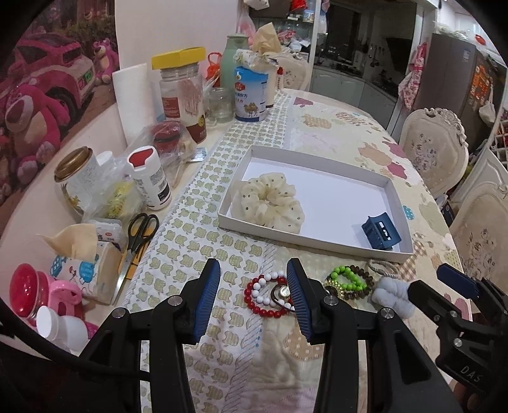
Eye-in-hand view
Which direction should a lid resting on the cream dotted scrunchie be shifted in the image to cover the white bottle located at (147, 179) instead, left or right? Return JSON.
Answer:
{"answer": "left"}
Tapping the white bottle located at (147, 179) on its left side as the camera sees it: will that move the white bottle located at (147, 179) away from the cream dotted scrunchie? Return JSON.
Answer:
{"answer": "no"}
